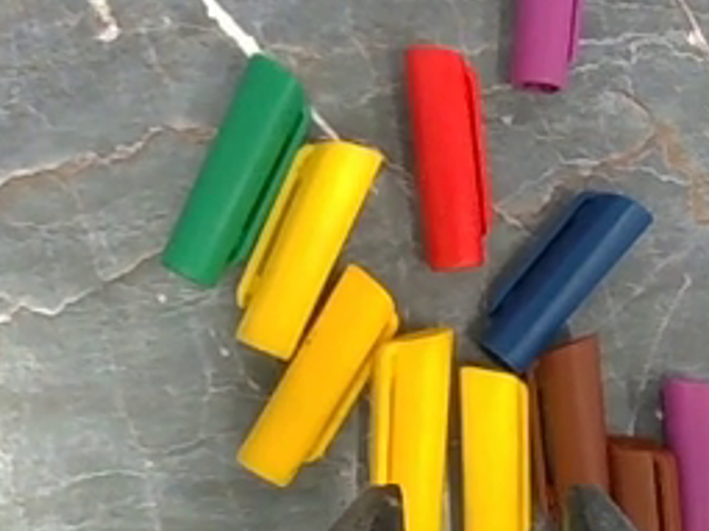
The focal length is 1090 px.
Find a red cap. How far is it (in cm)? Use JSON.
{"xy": [446, 154], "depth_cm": 20.3}
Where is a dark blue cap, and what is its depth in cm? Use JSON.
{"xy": [563, 279], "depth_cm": 21.0}
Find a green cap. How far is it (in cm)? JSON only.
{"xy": [240, 168], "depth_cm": 19.3}
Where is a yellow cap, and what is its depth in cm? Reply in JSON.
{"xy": [310, 248], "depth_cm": 19.6}
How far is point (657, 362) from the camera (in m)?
0.229
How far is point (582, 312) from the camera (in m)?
0.224
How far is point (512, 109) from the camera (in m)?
0.217
